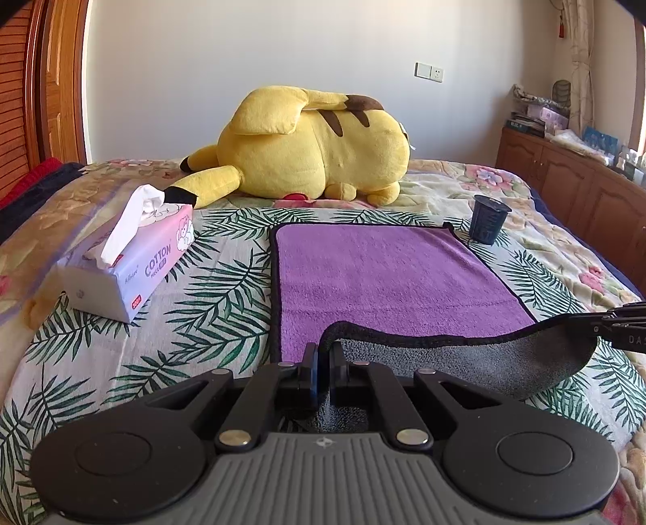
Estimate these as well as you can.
the grey underside @ (485, 364) further from lens than the dark blue cup @ (488, 217) No
What's the depth to the yellow plush toy @ (310, 148)? Answer in a sentence. It's roughly 0.509 m from the lens.
Is the wooden cabinet @ (572, 182) or is the pink tissue pack @ (125, 263) the farther one from the camera? Answer in a sentence. I think the wooden cabinet.
